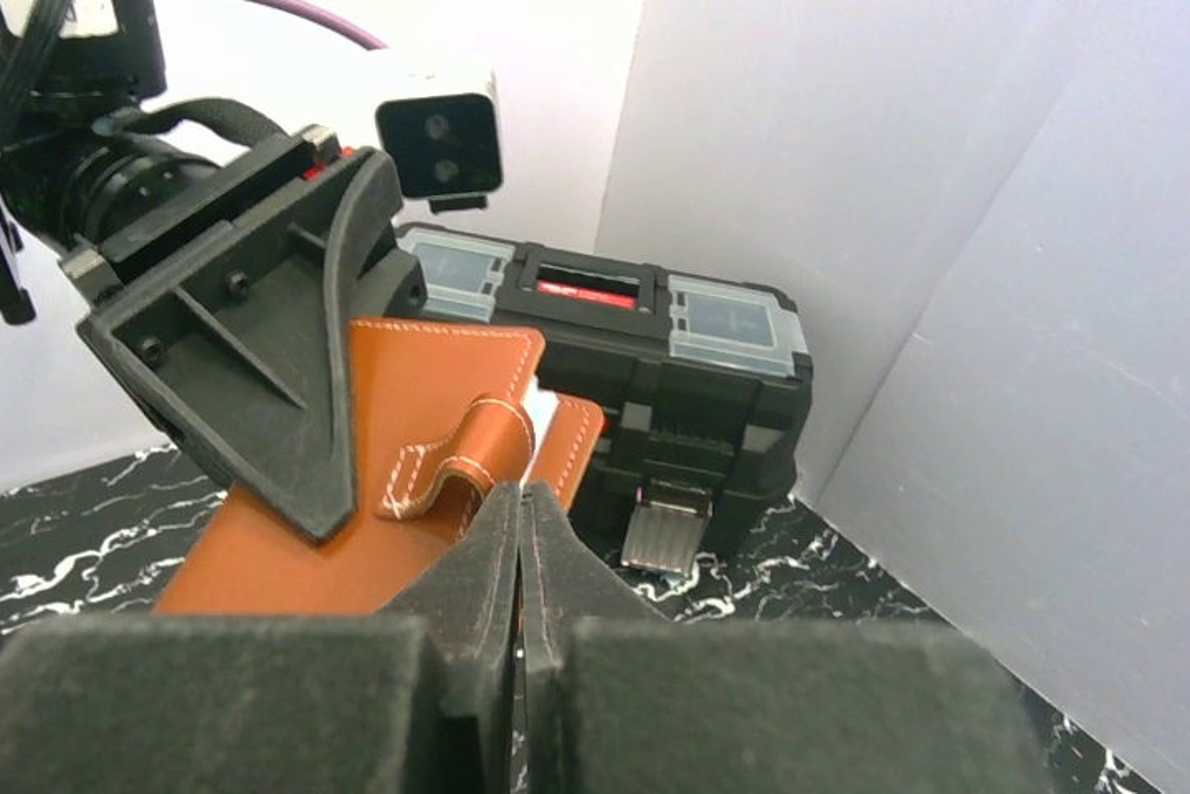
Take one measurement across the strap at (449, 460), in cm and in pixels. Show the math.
Real size ≈ 3.8 cm
Opposite edges: (385, 489), (532, 423)
Size in pixels = sqrt((532 - 385)^2 + (489 - 423)^2) = 161 px
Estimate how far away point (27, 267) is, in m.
0.557
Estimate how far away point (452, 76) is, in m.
0.239
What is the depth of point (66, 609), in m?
0.566
